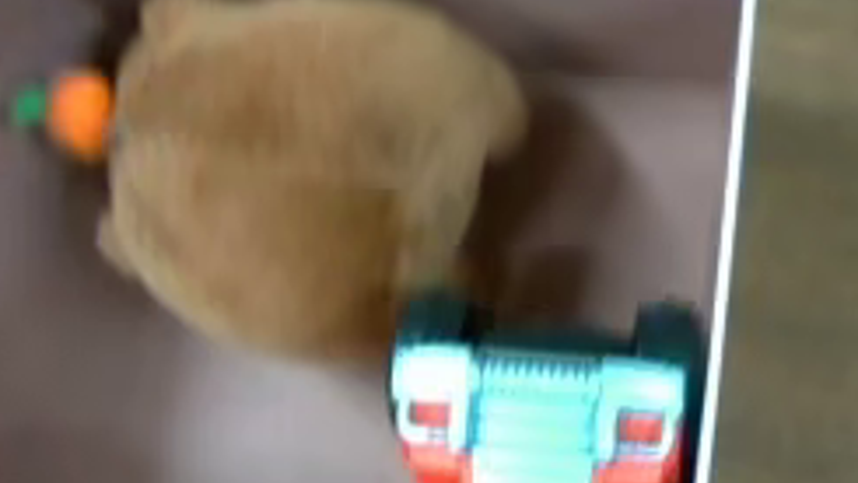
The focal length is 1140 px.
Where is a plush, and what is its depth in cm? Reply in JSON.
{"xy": [320, 110], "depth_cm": 26.3}
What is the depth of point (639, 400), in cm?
21.1
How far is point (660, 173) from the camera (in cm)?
32.3
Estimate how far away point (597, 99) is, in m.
0.330
